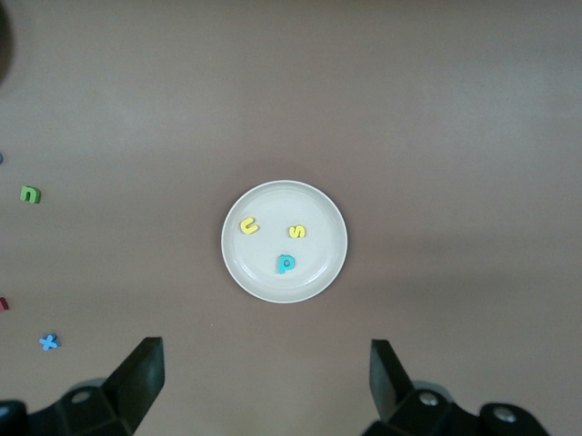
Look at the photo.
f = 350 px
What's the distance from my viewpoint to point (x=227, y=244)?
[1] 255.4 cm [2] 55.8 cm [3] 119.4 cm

2

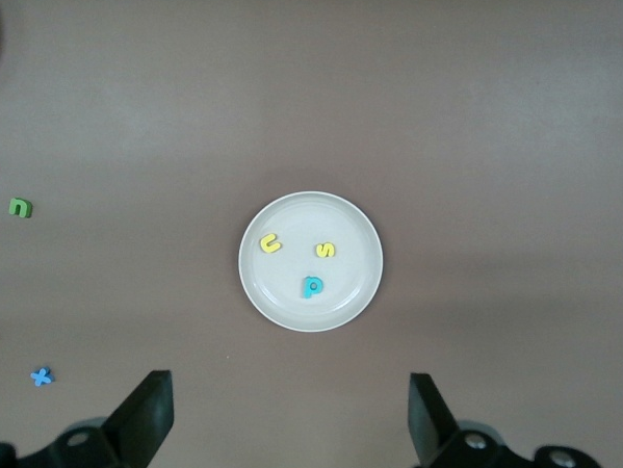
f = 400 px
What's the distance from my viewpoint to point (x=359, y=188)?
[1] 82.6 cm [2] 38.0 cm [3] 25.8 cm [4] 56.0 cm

4

